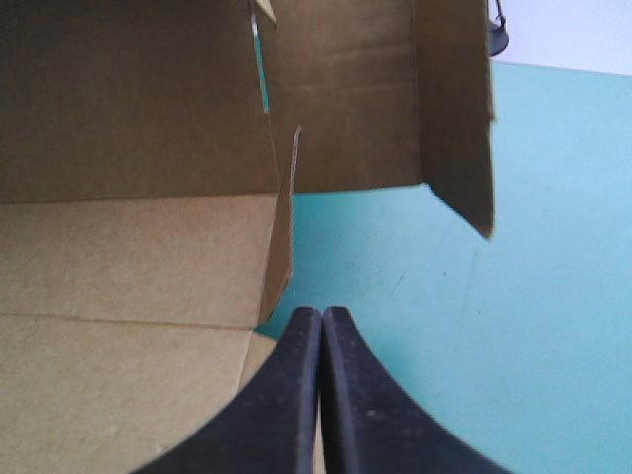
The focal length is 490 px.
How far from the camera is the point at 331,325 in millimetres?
106

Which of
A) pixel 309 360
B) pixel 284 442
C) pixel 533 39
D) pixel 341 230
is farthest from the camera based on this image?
pixel 533 39

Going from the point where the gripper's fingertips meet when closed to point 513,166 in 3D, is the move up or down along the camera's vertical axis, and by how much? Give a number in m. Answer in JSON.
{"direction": "up", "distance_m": 0.082}

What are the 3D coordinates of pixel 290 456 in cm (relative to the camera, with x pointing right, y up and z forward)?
(-0.3, -3.1, 6.2)

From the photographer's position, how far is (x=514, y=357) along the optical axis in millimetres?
356

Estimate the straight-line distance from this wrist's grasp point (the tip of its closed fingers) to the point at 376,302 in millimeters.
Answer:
279

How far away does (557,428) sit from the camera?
320 millimetres

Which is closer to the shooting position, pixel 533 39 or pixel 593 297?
pixel 593 297

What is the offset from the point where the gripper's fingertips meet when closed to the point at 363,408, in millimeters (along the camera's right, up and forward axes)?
(6, 2, -46)

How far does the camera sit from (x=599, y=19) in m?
0.754

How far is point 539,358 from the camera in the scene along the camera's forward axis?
35.5cm

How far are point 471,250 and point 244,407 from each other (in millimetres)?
383

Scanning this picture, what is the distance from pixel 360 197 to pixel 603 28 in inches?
20.67

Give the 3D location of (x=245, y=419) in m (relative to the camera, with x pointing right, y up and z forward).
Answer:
(-0.010, -0.030, 0.072)

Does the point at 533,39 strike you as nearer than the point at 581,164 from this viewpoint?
No

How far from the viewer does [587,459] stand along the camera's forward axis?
1.001 ft

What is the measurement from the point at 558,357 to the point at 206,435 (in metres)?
0.352

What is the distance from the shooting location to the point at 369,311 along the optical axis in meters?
0.389

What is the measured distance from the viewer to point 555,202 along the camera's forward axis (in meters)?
0.467

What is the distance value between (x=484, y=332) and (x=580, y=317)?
0.076 meters

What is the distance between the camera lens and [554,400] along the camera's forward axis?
1.093 feet

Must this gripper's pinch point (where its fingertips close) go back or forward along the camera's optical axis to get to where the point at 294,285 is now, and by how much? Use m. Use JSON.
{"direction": "forward", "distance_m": 0.288}

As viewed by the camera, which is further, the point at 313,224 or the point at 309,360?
the point at 313,224

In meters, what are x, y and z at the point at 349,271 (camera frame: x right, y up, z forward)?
(0.029, -0.049, 0.418)

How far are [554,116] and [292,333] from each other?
1.847ft

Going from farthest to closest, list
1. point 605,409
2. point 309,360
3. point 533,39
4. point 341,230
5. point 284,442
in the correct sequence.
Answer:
point 533,39 > point 341,230 > point 605,409 > point 309,360 > point 284,442

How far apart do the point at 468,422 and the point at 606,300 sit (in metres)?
0.158
